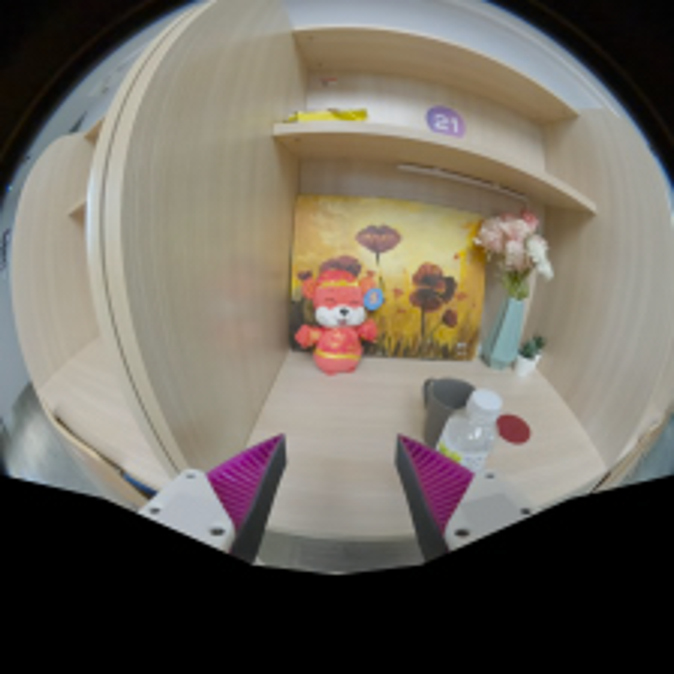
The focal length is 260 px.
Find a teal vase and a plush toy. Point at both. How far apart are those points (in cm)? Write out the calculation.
Teal vase: pixel (500, 350), depth ≈ 59.5 cm
Plush toy: pixel (341, 299), depth ≈ 54.3 cm
Difference across the image ≈ 43.5 cm
Depth difference = 59.5 − 54.3 = 5.2 cm
Distance = √(difference across the image² + depth difference²) = √(43.5² + 5.2²) = 43.8 cm
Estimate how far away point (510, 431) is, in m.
0.417
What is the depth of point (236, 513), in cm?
7.6
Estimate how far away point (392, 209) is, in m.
0.581
